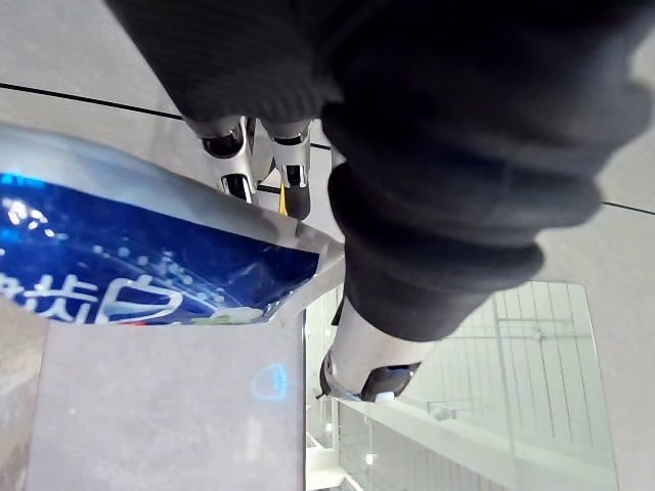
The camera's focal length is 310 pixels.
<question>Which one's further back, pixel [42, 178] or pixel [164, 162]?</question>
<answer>Pixel [164, 162].</answer>
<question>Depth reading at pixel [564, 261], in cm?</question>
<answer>Approx. 67.1 cm.</answer>
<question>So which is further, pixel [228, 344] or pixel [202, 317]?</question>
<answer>Pixel [228, 344].</answer>
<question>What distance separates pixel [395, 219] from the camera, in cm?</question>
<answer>Approx. 6.5 cm.</answer>
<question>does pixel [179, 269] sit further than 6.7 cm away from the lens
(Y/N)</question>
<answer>Y.</answer>
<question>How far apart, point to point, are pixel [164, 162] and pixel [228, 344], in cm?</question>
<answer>Approx. 23.1 cm.</answer>
